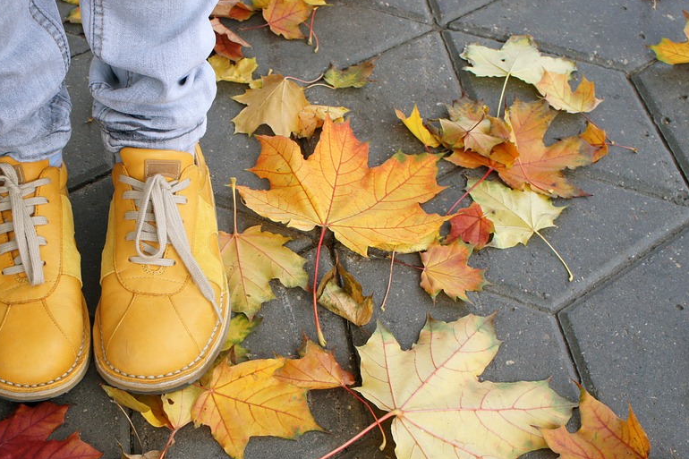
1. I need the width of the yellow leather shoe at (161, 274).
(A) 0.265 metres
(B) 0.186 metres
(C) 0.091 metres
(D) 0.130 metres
(C) 0.091 metres
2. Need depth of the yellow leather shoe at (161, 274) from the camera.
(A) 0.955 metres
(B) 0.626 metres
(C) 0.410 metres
(B) 0.626 metres
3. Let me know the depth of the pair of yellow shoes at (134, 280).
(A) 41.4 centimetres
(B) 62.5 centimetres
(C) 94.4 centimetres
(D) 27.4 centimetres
(B) 62.5 centimetres
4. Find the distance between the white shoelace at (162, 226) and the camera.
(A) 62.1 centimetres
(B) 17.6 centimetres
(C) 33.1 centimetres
(A) 62.1 centimetres
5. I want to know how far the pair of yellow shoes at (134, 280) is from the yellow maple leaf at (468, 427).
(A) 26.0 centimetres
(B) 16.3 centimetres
(A) 26.0 centimetres
